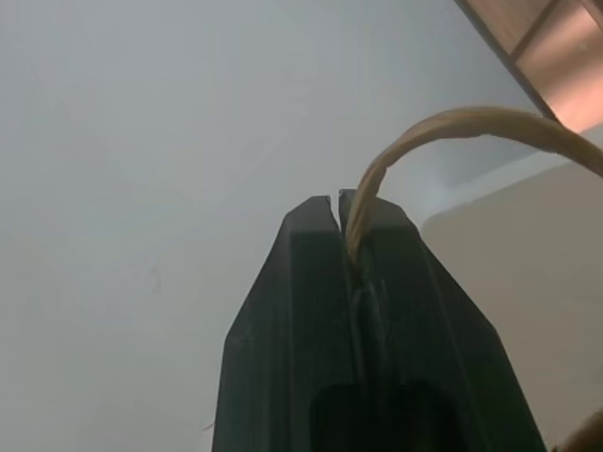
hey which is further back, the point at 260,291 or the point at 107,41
The point at 107,41.
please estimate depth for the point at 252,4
86.1 cm.
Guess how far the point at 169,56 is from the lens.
77.6 cm.
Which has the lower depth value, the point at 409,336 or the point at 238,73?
The point at 409,336.
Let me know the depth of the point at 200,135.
76.6 cm.
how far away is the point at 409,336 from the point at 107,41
79.4 cm.
